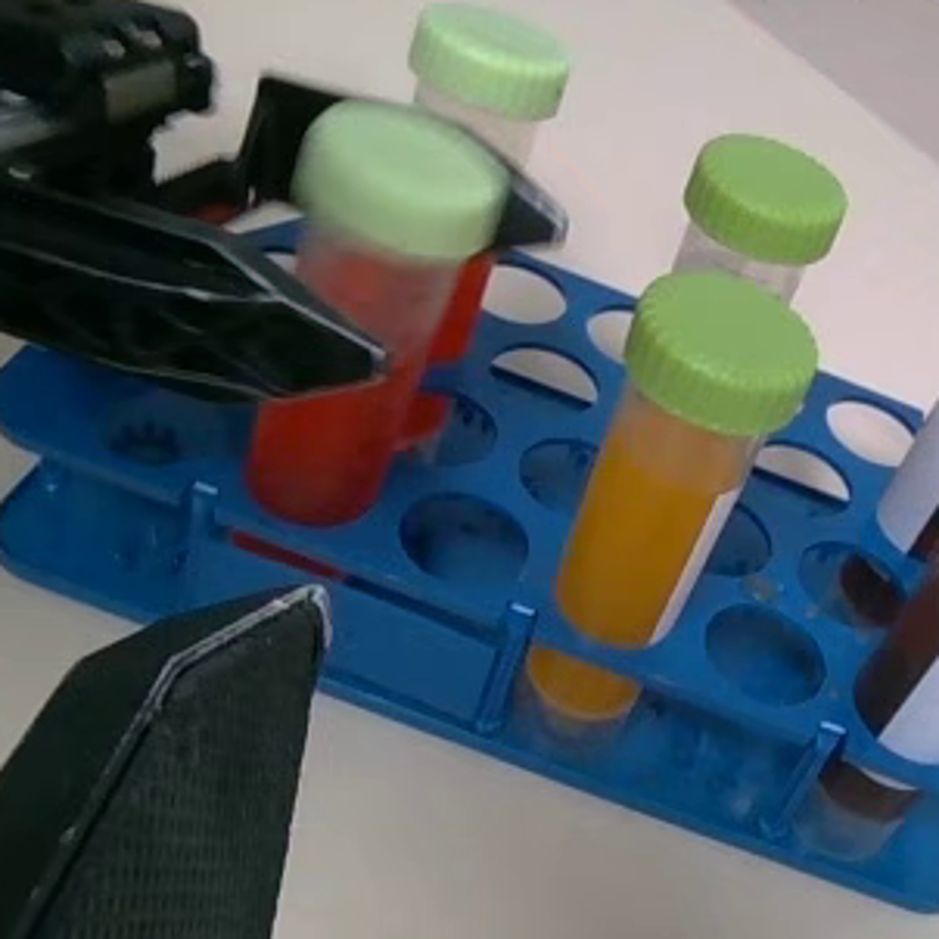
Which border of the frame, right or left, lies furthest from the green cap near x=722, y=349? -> left
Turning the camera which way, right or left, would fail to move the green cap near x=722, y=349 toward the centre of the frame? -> left
